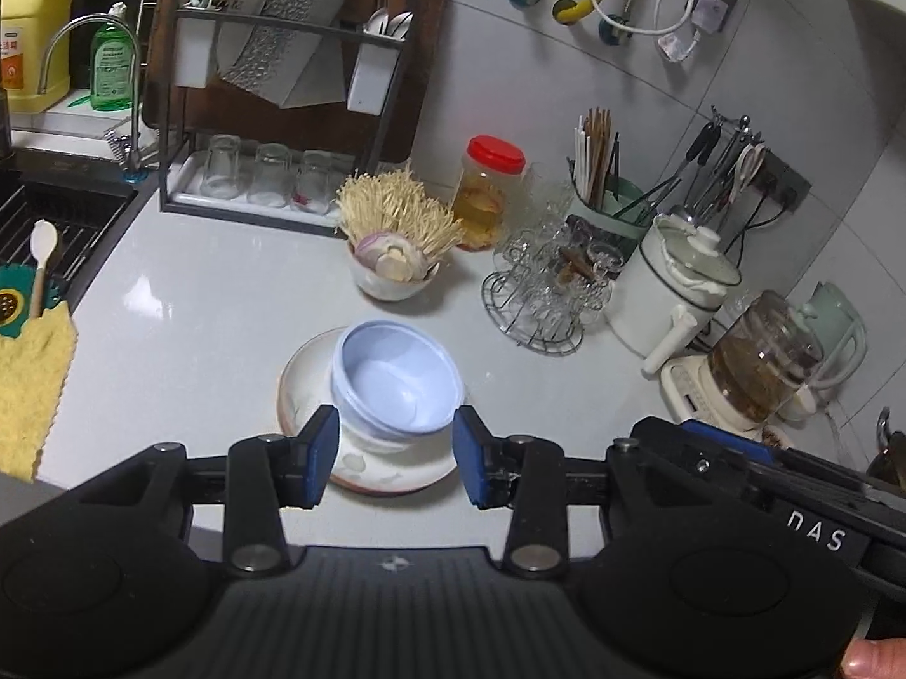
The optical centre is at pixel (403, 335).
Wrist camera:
**Question:** Report x, y, z in centimetres for the red-lidded jar, relative to the camera, with axes x right, y down, z forward.
**Answer:** (14.1, -21.3, 67.9)

